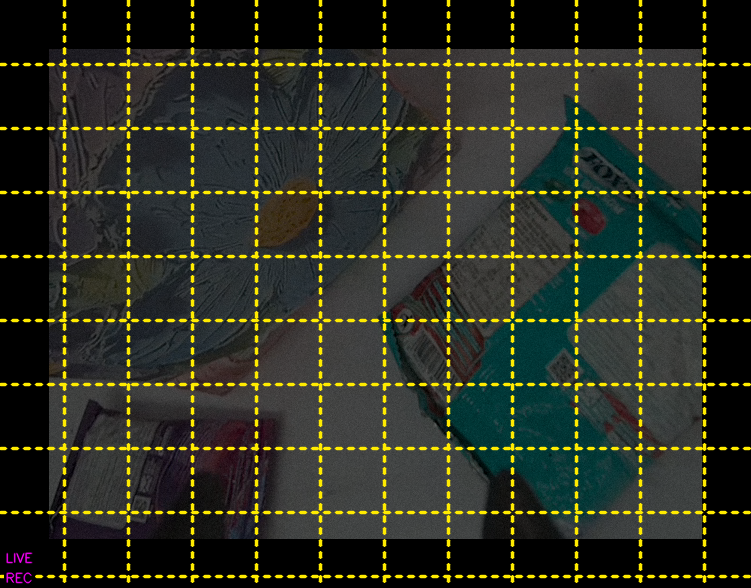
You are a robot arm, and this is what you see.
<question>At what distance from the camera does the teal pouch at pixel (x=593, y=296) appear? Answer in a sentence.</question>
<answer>The camera is 0.286 metres from the teal pouch at pixel (x=593, y=296).</answer>
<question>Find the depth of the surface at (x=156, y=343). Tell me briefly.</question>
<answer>0.295 metres.</answer>
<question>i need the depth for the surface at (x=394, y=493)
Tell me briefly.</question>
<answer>About 0.351 metres from the camera.</answer>
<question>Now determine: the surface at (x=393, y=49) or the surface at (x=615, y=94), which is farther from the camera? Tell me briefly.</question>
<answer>the surface at (x=393, y=49)</answer>
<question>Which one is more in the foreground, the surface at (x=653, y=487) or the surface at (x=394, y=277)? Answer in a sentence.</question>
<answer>It looks like the surface at (x=653, y=487) is nearer.</answer>
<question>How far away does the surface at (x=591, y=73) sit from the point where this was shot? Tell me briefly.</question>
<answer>Estimated at 0.338 metres.</answer>
